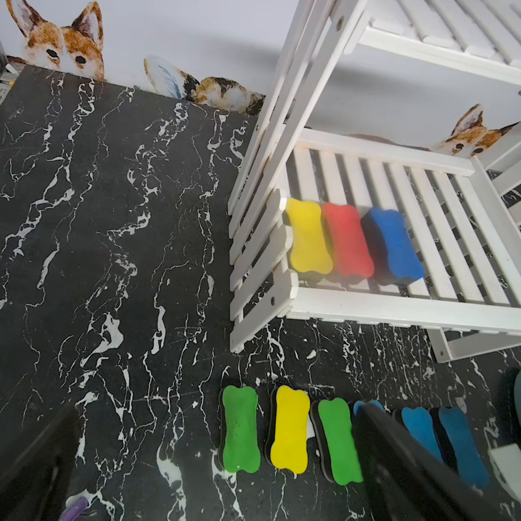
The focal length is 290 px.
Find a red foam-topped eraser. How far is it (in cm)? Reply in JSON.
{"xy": [353, 259], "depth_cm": 24.5}
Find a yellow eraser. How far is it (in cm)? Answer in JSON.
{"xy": [309, 252], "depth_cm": 24.1}
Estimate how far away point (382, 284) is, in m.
0.254
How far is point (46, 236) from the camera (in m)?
0.365
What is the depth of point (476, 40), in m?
0.177
